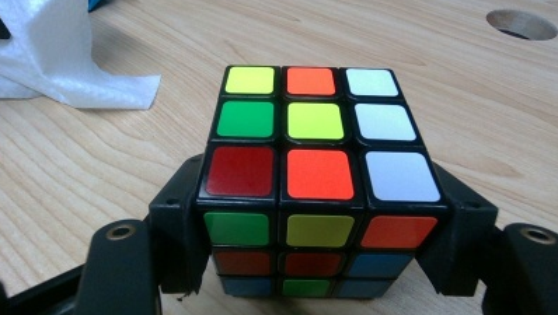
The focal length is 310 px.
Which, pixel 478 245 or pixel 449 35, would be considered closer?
pixel 478 245

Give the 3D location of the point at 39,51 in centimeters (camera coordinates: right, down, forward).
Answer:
(-11.7, -5.2, 14.8)

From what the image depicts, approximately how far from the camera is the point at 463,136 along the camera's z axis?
0.161 metres

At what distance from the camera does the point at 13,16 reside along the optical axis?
136mm

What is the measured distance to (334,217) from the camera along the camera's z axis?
59 millimetres

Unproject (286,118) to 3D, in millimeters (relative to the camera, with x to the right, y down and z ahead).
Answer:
(2, -10, 74)

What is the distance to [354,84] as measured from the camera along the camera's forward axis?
0.084 meters

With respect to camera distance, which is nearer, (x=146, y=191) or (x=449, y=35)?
(x=146, y=191)

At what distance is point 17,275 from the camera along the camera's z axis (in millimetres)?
110

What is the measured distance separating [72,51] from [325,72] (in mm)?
145

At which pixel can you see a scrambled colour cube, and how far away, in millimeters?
[309, 133], 71 millimeters

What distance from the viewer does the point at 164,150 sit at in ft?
0.490

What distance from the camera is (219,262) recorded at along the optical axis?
73mm

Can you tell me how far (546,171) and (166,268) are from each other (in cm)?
17.4

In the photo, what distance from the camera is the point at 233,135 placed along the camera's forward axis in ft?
0.229

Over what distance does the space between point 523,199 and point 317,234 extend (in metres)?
0.126

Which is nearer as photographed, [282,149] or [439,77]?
[282,149]

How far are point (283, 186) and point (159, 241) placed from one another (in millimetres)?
28
